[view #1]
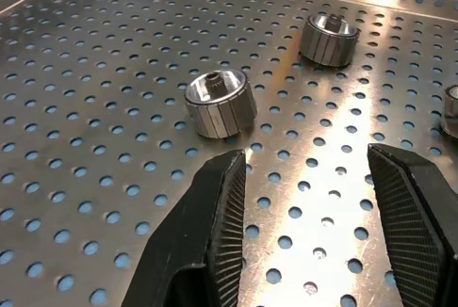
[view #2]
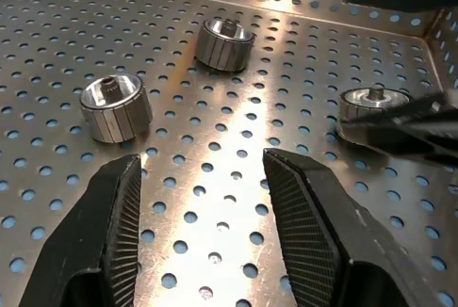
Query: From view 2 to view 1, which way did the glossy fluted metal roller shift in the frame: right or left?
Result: Right.
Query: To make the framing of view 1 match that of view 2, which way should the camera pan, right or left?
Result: Right.
